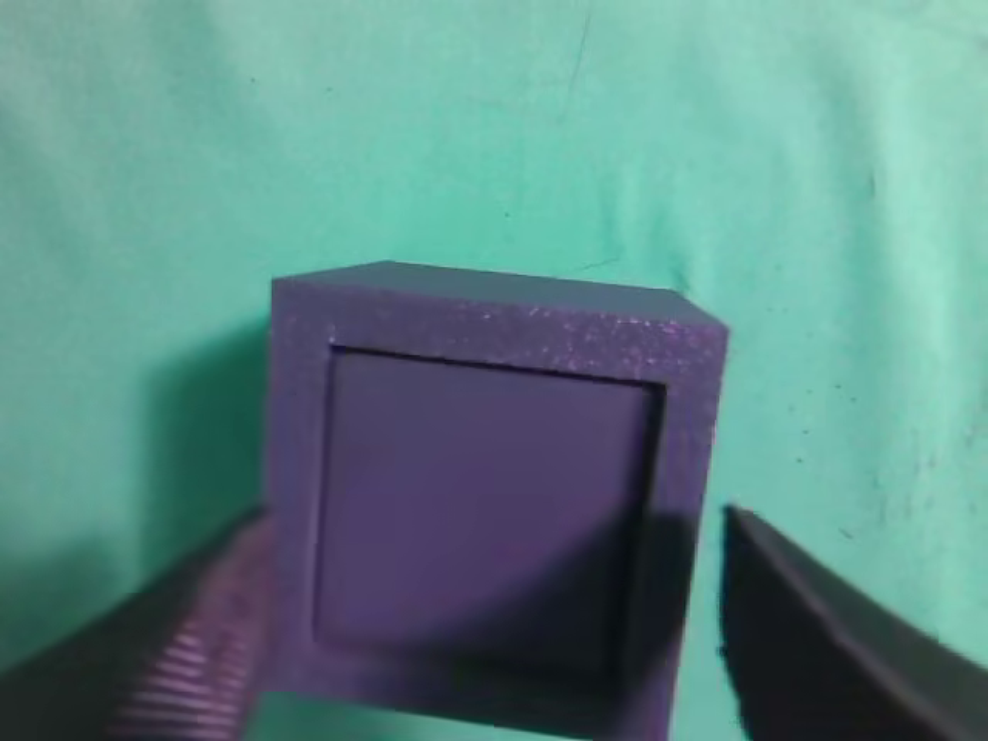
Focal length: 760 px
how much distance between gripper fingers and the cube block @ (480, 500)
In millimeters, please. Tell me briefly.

Around 24 mm, I'd say.

